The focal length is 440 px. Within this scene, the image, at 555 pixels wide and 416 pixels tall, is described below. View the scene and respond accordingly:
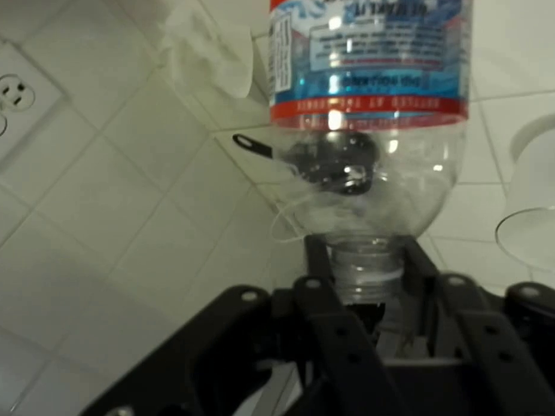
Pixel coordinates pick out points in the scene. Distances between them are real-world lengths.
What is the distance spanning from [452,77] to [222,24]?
0.35m

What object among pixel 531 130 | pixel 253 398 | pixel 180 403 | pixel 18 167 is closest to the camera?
pixel 180 403

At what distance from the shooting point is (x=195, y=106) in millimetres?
569

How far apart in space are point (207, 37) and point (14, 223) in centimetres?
26.2

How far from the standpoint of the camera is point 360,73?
12.3 cm

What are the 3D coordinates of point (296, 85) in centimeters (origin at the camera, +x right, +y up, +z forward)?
(0.6, 3.7, 13.3)

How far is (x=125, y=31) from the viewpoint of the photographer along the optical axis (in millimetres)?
505

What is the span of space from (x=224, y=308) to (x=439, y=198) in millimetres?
81

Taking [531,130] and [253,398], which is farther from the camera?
[253,398]

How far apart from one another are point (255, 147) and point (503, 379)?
44.6cm

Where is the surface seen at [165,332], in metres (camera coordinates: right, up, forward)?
(-0.145, -0.161, 0.570)

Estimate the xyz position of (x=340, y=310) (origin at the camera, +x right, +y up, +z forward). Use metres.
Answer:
(0.015, -0.025, 0.105)

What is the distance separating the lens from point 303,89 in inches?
5.17

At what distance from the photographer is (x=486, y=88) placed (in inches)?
14.32

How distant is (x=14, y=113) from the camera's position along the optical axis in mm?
427

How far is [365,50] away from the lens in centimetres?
12.2

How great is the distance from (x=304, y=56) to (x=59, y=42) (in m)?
0.41

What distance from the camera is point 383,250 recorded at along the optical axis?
14.8 cm

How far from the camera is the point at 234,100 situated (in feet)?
1.71

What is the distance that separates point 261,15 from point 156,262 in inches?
12.59

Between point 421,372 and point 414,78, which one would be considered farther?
point 414,78

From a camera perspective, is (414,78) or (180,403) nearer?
(180,403)

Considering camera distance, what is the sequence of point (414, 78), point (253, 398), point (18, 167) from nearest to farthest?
1. point (414, 78)
2. point (18, 167)
3. point (253, 398)
